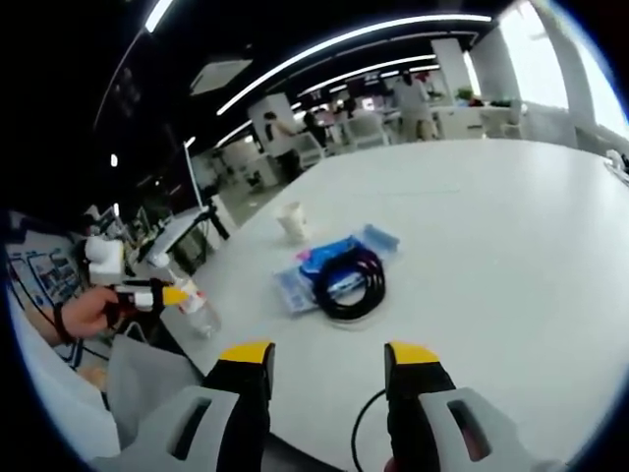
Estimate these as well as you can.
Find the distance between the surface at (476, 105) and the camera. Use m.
2.003 m
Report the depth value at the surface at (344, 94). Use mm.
2917 mm
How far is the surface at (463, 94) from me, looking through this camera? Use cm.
211.8 cm
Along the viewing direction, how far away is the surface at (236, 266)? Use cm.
52.1 cm
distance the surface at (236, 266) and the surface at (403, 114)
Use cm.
281.3 cm
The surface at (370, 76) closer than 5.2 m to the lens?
yes
